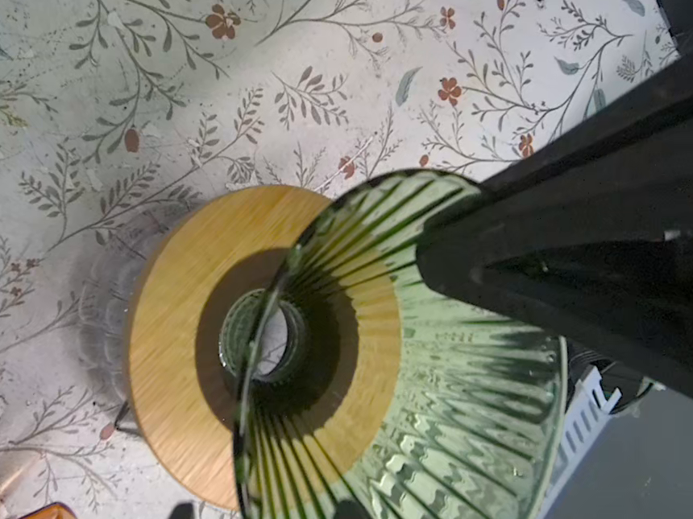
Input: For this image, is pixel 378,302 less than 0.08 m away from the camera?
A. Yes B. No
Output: B. No
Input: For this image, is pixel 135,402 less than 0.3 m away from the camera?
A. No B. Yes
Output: B. Yes
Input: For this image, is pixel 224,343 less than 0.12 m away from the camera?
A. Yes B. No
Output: B. No
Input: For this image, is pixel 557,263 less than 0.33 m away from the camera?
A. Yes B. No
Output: A. Yes
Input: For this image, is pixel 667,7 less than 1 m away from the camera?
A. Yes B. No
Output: A. Yes
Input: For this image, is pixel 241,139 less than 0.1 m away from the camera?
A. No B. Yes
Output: A. No
